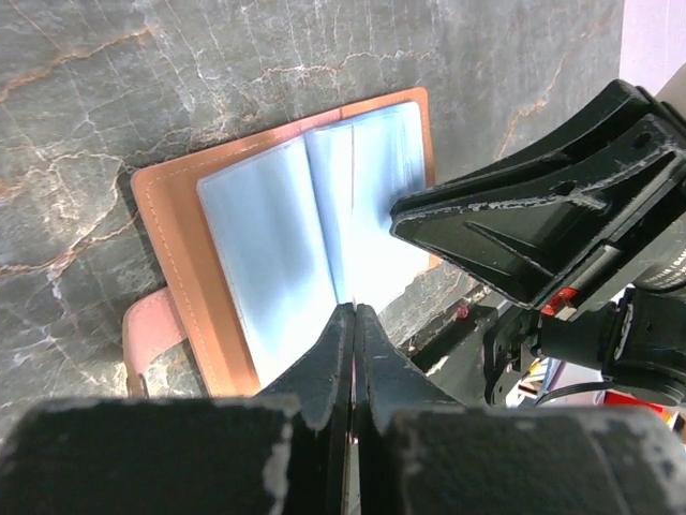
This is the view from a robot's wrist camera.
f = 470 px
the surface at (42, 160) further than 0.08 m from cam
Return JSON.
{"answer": true}
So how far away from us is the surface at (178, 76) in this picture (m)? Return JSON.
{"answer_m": 0.157}
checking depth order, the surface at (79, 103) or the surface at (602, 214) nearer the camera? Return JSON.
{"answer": "surface at (79, 103)"}
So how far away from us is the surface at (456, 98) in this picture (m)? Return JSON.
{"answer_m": 0.283}
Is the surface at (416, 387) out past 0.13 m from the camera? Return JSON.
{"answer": false}
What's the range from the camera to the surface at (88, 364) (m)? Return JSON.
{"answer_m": 0.150}
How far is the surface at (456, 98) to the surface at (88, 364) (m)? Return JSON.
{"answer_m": 0.241}
